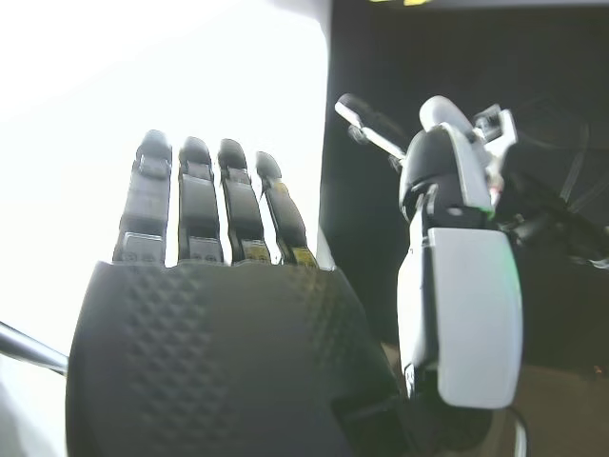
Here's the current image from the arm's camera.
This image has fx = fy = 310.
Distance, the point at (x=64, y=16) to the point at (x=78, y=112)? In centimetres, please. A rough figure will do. 10 centimetres
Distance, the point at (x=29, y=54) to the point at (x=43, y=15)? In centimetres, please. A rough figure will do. 4 centimetres
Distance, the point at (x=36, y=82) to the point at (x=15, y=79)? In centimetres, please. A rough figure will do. 2 centimetres
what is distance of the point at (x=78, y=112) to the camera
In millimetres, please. 333 millimetres
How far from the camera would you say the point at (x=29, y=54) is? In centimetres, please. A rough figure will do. 30 centimetres
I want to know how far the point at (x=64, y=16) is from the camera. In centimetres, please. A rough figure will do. 31 centimetres
